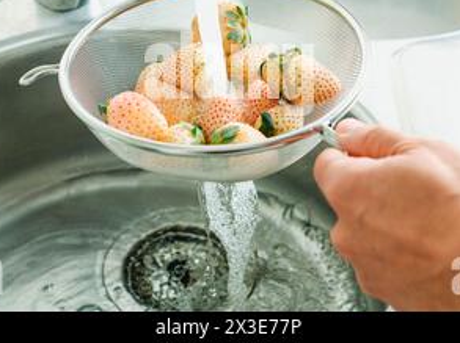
Query: Measure the width of the white strawberry at (300, 79) from the image. I need it in meters.
Result: 0.030 m
Query: the depth at the metal strainer in meters?
Result: 0.954 m
Query: Please, the length of the white strawberry at (300, 79) in meters?
Result: 0.050 m
Query: Can you measure the metal strainer at (165, 33) to the white strawberry at (300, 79) in meters?
Result: 0.126 m
Query: please estimate depth for the strainer rim
I need it in meters.
Result: 0.805 m
